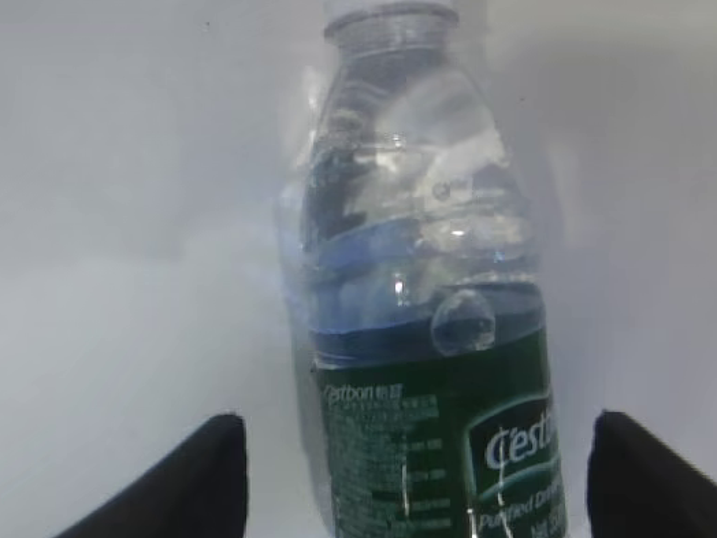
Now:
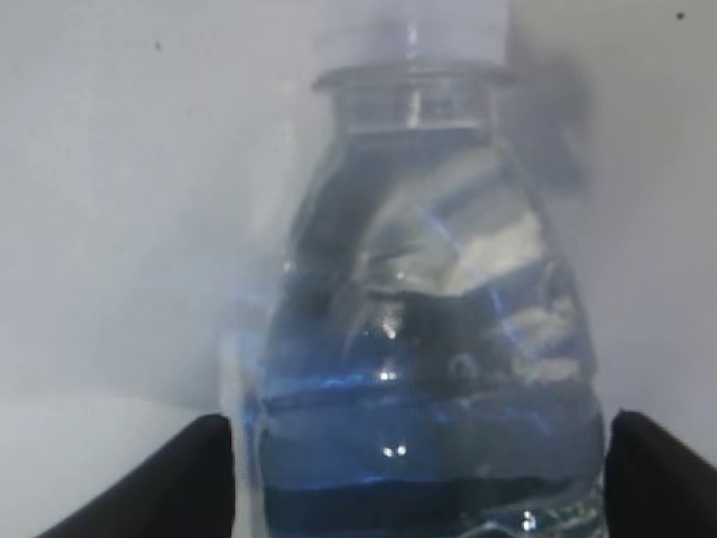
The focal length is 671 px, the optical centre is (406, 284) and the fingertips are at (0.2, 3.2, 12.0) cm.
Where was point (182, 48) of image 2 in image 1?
[225, 27]
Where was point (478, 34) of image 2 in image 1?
out of view
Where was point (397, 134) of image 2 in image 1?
[383, 54]
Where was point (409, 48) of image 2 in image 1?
out of view
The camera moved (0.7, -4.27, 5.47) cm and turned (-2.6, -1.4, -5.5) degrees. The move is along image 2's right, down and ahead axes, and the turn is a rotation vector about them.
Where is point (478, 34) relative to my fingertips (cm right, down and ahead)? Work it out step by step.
Match in image 1: out of view, so can't triangulate
Depth ≈ 13.5 cm
Right of the camera = (x - centre x) · depth / focal length = (478 - 406) · 13.5 / 671 = 1.4 cm
Down from the camera = (y - centre y) · depth / focal length = (34 - 284) · 13.5 / 671 = -5.0 cm
Offset = (right, down, depth) - fingertips = (1.4, -5.0, 13.5) - (0.2, 3.2, 12.0) = (1.2, -8.2, 1.5) cm
Would the fingertips close on that exact spot? no
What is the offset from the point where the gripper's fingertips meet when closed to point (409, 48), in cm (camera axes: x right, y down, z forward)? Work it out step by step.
Match in image 1: out of view, so can't triangulate
Depth ≈ 13.3 cm
Right of the camera = (x - centre x) · depth / focal length = (409 - 406) · 13.3 / 671 = 0.1 cm
Down from the camera = (y - centre y) · depth / focal length = (48 - 284) · 13.3 / 671 = -4.7 cm
Offset = (right, down, depth) - fingertips = (0.1, -4.7, 13.3) - (0.2, 3.2, 12.0) = (-0.1, -7.9, 1.3) cm
Would the fingertips close on that exact spot? no
